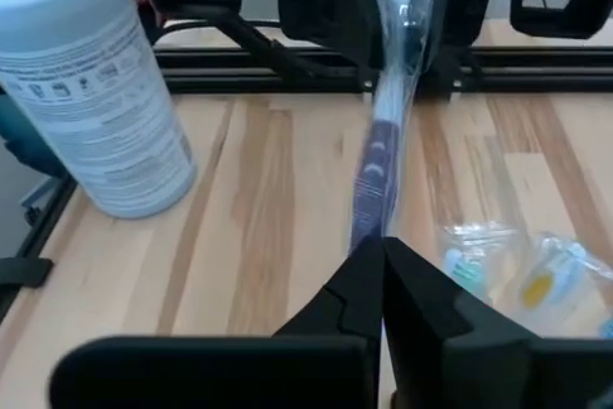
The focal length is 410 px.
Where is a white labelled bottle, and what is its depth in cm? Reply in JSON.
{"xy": [40, 10], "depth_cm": 24.8}
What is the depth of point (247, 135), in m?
0.472
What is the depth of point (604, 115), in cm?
48.6
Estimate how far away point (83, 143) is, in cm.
31.8
